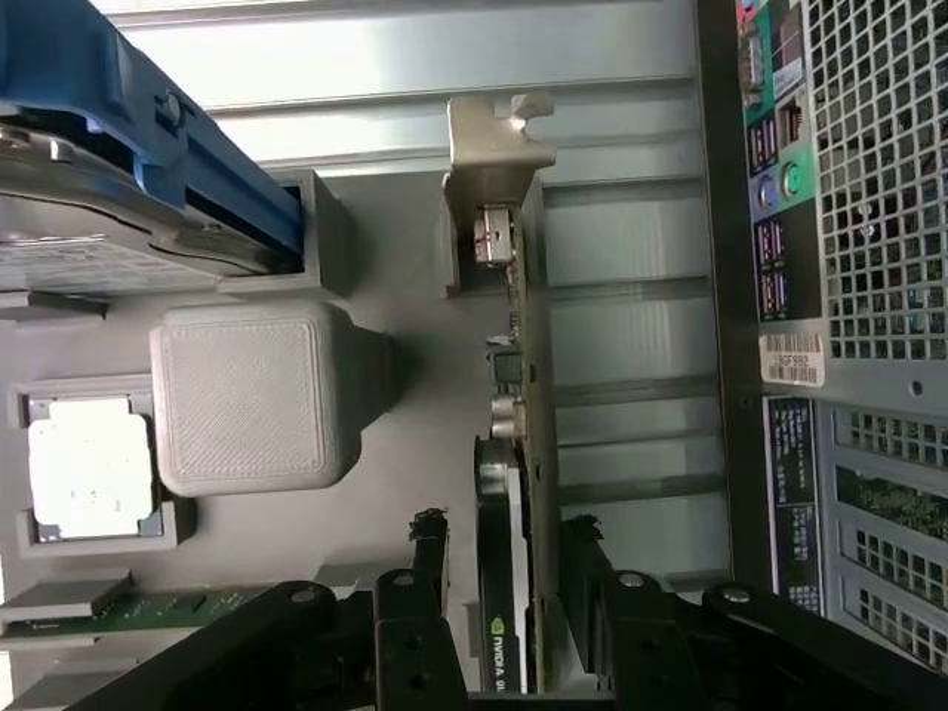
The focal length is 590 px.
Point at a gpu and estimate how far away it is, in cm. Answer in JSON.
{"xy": [520, 371], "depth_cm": 15.1}
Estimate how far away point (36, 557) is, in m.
0.222
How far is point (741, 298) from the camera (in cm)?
21.5
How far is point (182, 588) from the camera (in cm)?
22.3
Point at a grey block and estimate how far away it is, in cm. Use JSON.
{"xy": [252, 402], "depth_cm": 8.5}
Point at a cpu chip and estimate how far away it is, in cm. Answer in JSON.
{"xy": [86, 471], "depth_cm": 20.7}
